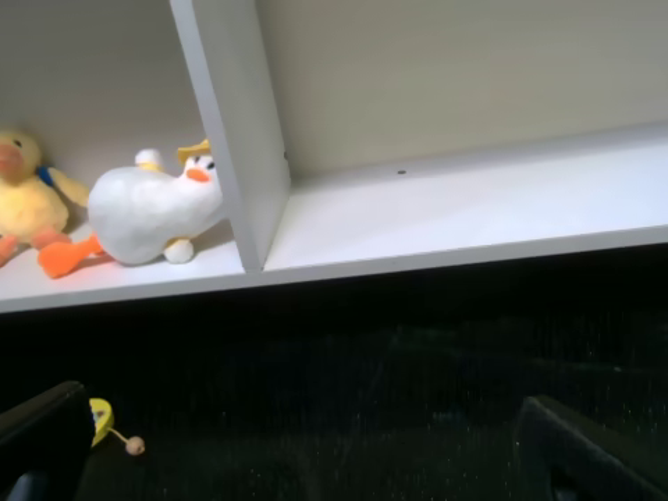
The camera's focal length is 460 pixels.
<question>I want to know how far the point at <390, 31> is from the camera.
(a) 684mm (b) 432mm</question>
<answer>b</answer>
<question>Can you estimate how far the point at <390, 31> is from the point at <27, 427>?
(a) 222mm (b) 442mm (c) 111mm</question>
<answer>b</answer>
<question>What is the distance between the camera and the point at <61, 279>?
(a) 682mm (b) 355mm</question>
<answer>b</answer>
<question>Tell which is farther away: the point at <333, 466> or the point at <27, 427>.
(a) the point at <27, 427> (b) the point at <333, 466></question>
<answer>b</answer>
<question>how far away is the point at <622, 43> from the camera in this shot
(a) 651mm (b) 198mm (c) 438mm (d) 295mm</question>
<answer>c</answer>
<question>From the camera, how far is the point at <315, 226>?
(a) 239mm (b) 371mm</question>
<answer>b</answer>
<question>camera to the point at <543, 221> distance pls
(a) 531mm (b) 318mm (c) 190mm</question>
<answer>b</answer>
